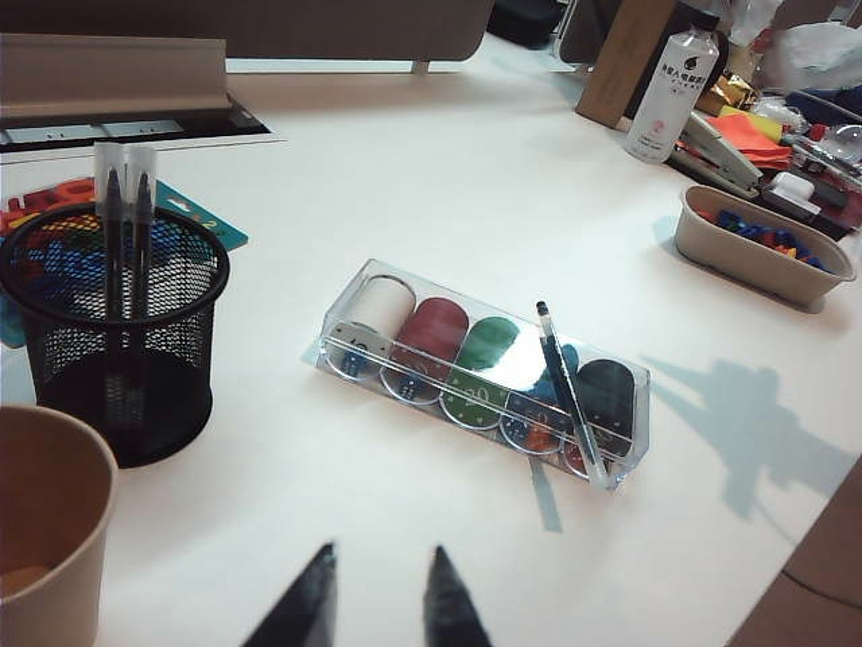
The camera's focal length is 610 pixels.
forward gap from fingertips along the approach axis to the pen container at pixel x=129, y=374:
16 centimeters
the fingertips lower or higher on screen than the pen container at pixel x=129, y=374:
lower
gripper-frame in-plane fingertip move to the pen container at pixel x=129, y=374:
13 centimeters left, 7 centimeters down
